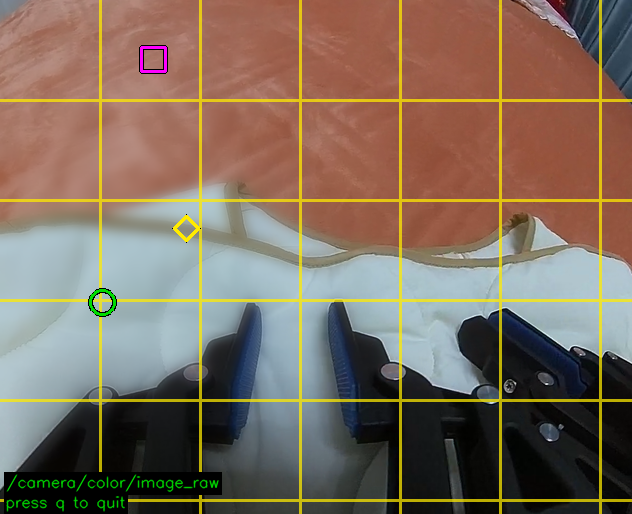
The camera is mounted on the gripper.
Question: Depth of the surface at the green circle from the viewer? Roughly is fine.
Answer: about 4 inches

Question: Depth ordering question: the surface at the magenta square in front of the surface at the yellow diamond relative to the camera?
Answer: no

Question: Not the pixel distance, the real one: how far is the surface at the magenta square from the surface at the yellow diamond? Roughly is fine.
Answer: about 8 inches

